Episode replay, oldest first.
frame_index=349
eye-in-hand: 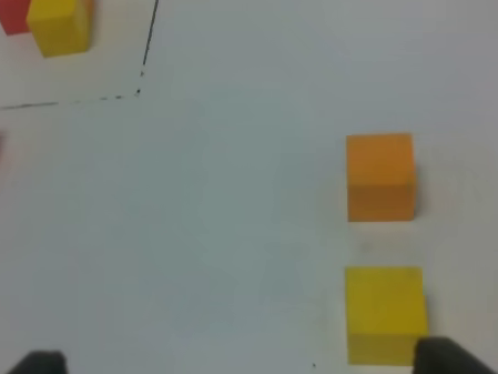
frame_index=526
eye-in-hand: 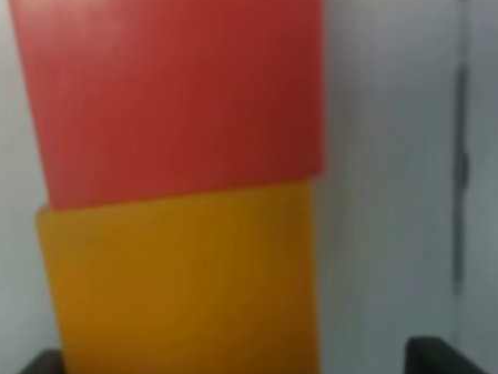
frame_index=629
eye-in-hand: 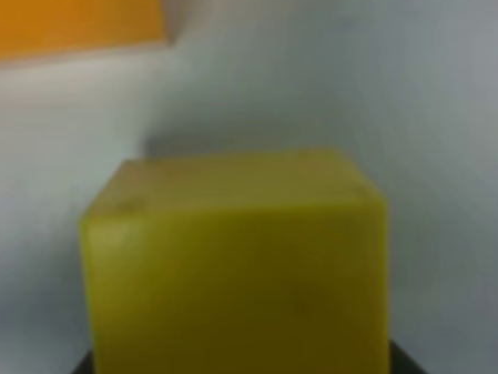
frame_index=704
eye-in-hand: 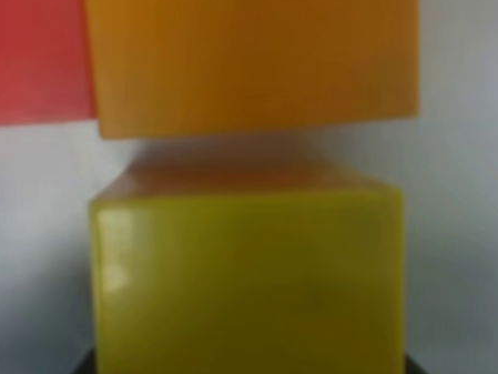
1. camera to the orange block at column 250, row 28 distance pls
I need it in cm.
8.5cm
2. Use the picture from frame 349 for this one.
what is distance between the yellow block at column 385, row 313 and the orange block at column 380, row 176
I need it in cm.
9.3cm
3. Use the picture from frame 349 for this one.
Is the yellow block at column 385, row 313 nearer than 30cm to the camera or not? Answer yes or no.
no
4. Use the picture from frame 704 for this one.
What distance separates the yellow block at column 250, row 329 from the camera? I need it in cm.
8.7cm
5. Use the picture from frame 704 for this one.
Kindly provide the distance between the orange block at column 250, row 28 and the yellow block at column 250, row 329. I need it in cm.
3.8cm
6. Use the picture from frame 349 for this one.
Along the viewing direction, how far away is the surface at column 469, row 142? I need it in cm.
47.9cm
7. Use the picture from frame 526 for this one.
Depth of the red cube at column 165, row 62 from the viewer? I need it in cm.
8.9cm
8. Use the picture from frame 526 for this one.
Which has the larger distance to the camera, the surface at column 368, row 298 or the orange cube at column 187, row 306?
the surface at column 368, row 298
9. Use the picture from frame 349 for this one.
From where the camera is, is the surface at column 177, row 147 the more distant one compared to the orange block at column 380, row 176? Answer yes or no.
yes
